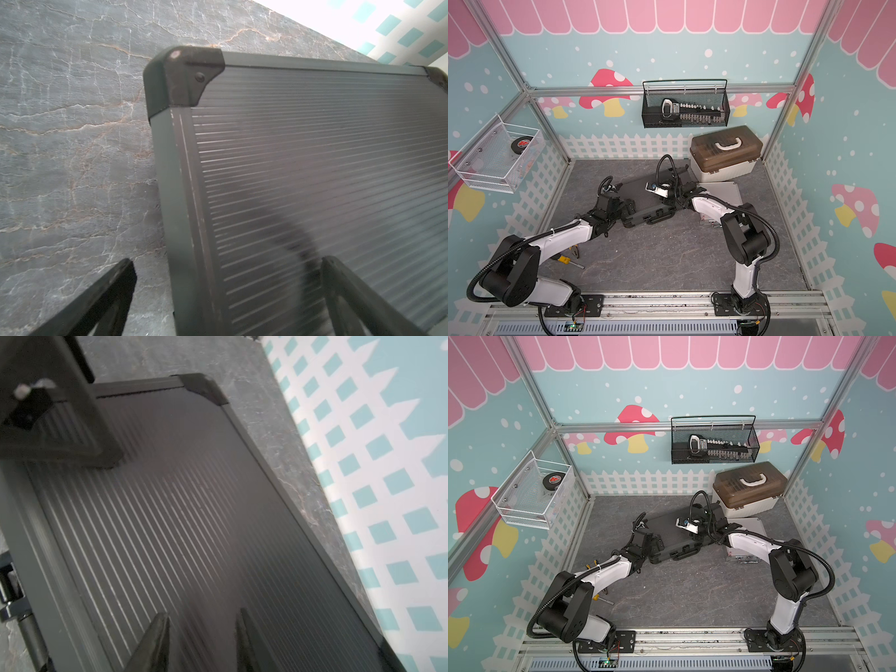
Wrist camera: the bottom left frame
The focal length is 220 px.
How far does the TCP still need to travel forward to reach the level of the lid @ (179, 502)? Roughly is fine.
~3 inches
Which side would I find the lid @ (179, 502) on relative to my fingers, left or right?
left
